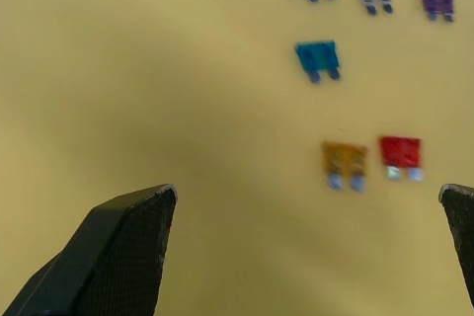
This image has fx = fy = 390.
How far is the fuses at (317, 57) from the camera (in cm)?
19.0
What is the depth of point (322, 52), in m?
0.17
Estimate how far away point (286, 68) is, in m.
0.17
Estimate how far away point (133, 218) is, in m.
0.08
